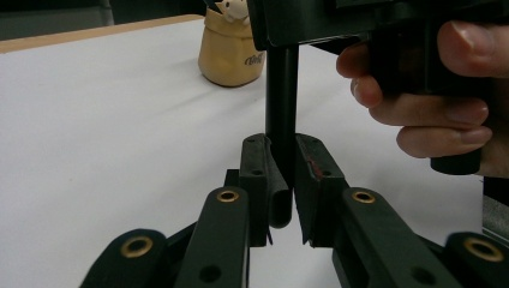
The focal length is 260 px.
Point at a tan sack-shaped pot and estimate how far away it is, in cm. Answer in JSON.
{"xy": [231, 60], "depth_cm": 29.1}
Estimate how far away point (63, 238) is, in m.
0.151
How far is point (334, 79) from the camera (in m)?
0.377
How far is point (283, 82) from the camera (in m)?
0.085
